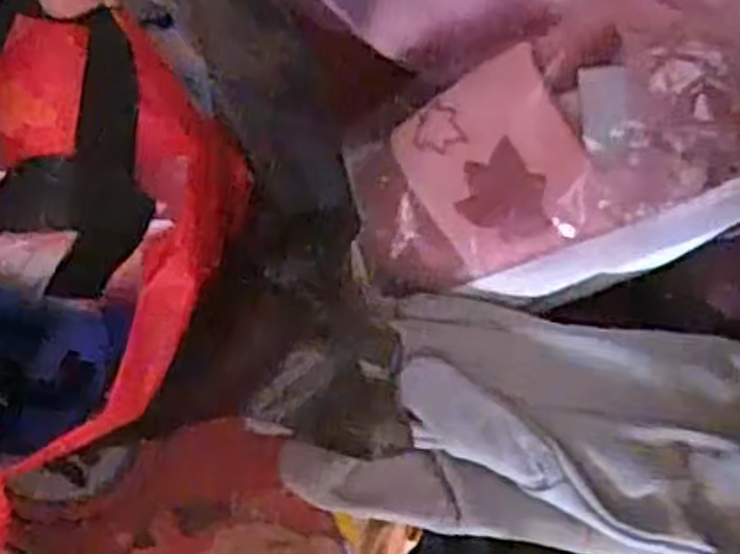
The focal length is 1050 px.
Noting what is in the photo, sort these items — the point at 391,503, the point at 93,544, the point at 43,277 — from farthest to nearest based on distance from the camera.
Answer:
1. the point at 93,544
2. the point at 391,503
3. the point at 43,277

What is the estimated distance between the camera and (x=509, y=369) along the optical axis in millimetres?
580

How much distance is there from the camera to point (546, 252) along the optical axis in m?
0.572

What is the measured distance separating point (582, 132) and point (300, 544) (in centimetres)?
29.2

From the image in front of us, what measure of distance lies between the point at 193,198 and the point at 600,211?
21.4 centimetres

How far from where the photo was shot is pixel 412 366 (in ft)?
1.859

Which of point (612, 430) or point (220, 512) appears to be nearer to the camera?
point (612, 430)

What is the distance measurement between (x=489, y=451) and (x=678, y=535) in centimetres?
10.8

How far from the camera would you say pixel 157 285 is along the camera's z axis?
471mm

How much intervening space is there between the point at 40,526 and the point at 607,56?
41.9 centimetres

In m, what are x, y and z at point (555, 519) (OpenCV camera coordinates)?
(0.099, 0.129, 0.564)

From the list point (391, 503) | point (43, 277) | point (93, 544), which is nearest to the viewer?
point (43, 277)

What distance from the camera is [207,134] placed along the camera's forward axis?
0.479m

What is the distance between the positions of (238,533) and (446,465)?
147 mm

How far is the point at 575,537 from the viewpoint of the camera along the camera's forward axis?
56.8 cm

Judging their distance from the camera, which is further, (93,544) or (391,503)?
(93,544)

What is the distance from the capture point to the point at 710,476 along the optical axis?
574 millimetres

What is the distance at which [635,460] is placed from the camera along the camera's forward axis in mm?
568

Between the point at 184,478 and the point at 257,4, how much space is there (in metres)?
0.282

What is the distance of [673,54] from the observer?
0.512 meters

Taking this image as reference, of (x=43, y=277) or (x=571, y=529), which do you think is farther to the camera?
(x=571, y=529)

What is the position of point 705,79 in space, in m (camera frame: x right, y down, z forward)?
(0.162, -0.096, 0.506)

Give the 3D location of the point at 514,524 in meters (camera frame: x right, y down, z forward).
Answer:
(0.077, 0.131, 0.562)
